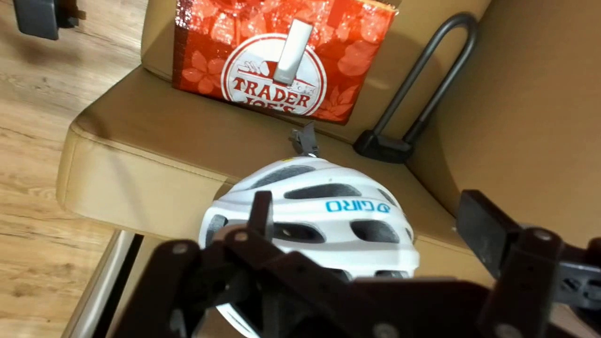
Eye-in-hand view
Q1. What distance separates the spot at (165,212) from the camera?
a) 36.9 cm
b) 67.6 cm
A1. a) 36.9 cm

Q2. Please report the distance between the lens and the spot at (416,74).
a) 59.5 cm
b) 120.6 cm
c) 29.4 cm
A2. a) 59.5 cm

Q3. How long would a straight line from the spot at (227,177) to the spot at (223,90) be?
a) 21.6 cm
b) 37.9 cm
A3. a) 21.6 cm

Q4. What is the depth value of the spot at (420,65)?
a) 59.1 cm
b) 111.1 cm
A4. a) 59.1 cm

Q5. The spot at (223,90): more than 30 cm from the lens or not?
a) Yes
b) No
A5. a) Yes

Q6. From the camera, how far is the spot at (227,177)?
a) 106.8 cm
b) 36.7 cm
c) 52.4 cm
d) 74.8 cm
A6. b) 36.7 cm

